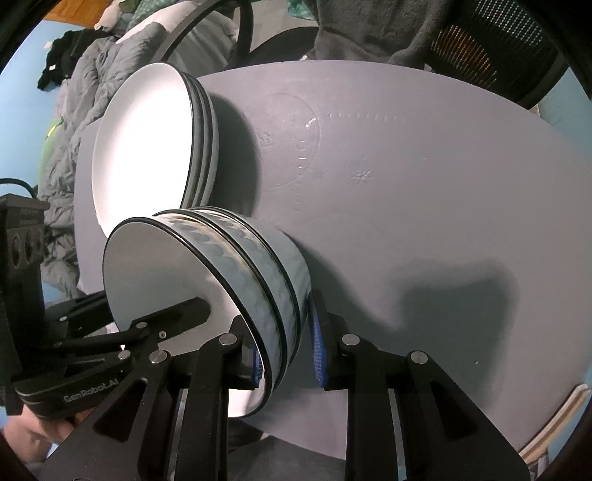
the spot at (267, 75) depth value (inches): 5.5
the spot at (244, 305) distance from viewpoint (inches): 3.0
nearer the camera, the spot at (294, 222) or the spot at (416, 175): spot at (416, 175)
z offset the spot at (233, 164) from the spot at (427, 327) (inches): 1.3
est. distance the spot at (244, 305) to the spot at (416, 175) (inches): 4.7
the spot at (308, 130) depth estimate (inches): 5.4
